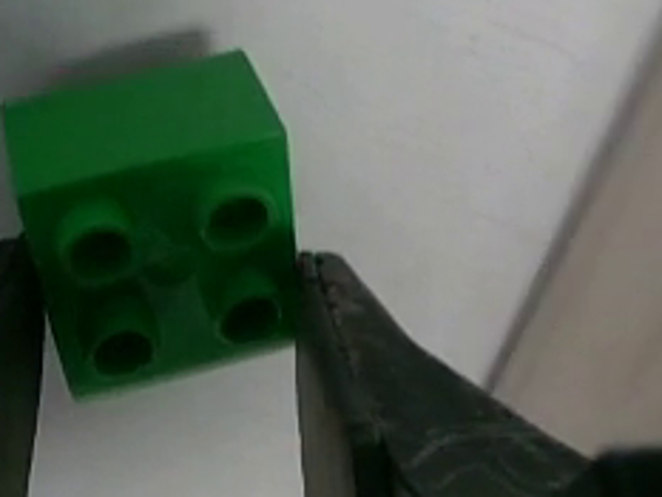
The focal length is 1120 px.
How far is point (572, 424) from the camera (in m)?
0.220
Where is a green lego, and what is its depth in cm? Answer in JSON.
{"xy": [149, 177], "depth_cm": 12.8}
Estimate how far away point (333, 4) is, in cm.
15.3
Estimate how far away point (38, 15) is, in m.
0.139
